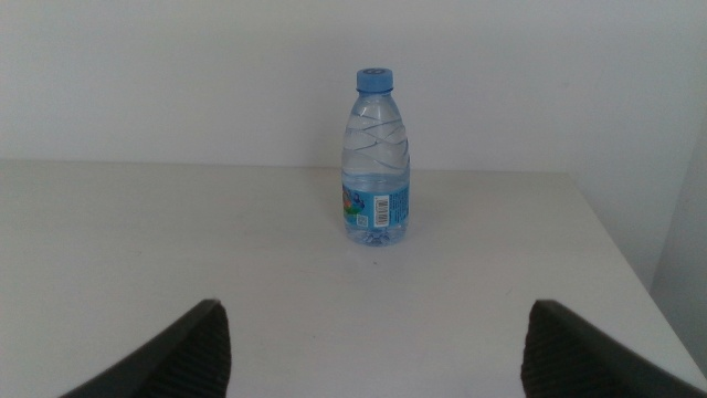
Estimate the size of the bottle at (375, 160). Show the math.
Real size ~ 16.8 cm
Edges: (375, 69), (375, 245)
Size in the image = 245 - 69 = 176 px
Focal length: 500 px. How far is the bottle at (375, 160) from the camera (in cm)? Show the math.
Depth = focal length * real size / size in the image = 500 * 16.8 / 176 = 47.7 cm
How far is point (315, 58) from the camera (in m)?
0.604
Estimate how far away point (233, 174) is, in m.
0.650
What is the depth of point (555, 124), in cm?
61.7
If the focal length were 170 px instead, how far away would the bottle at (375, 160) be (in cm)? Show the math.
Depth = focal length * real size / size in the image = 170 * 16.8 / 176 = 16.2 cm
